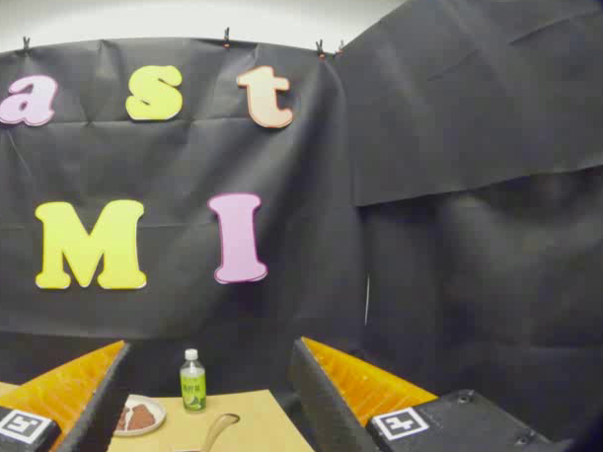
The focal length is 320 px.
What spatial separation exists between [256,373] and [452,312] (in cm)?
65.5

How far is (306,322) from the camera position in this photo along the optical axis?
3.345 feet

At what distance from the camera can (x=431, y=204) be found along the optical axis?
33.38 inches

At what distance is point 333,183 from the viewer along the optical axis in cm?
108.4

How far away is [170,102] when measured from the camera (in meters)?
0.903

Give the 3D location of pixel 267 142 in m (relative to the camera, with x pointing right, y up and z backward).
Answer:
(-0.102, 0.315, -1.029)

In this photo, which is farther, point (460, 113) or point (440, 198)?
point (440, 198)

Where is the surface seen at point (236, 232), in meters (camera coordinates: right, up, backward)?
(-0.194, -0.022, -0.938)

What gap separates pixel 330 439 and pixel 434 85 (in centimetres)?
95.3

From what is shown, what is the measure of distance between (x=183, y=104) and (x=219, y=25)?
1.678ft

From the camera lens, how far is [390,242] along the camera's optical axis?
38.98 inches

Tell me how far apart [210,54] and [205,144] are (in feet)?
1.420

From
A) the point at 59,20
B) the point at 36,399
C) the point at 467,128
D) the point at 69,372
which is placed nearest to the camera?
the point at 36,399

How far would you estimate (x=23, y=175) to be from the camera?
67.3 cm

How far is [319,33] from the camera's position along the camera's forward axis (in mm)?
1326

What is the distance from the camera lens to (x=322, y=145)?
1095mm

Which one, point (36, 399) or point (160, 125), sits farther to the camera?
point (160, 125)
